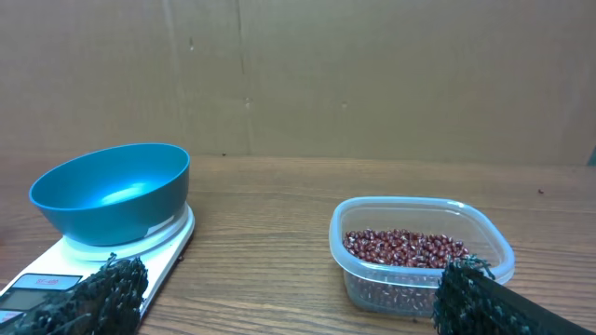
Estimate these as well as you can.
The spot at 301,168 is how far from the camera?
Roughly 585 mm

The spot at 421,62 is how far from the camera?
Roughly 533 mm

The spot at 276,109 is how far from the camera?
Roughly 600 mm

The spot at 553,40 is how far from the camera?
Roughly 493 mm

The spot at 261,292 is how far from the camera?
Roughly 319 mm

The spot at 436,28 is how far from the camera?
Roughly 507 mm

